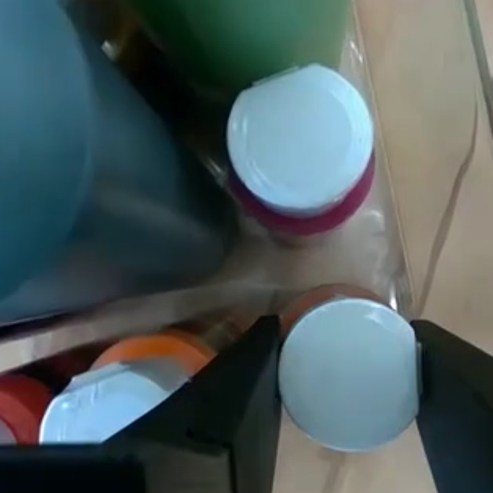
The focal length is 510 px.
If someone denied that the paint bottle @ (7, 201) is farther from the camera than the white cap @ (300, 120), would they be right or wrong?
right
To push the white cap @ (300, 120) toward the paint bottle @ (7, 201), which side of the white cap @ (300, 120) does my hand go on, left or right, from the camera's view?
right
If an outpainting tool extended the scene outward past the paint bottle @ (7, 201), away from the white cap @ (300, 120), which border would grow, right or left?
left
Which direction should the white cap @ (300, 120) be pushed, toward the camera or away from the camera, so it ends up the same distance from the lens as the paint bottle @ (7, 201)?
toward the camera
